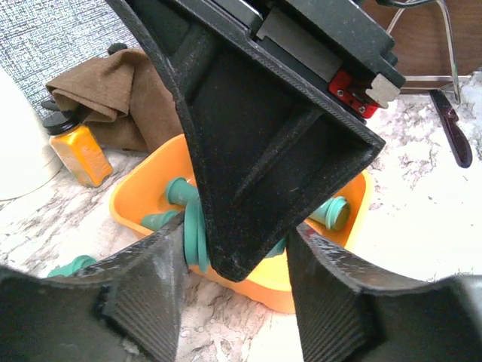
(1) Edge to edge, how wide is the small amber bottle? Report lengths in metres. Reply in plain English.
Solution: A gripper closing on the small amber bottle needs an opening of about 0.054 metres.
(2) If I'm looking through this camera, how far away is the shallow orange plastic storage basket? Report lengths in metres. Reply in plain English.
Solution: In camera coordinates, the shallow orange plastic storage basket has a depth of 0.337 metres.
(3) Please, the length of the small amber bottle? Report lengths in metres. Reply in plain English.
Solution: The estimate for the length of the small amber bottle is 0.111 metres.
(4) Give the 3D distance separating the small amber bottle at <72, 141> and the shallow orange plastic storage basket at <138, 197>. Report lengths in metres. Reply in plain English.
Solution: As the crow flies, the small amber bottle at <72, 141> to the shallow orange plastic storage basket at <138, 197> is 0.133 metres.
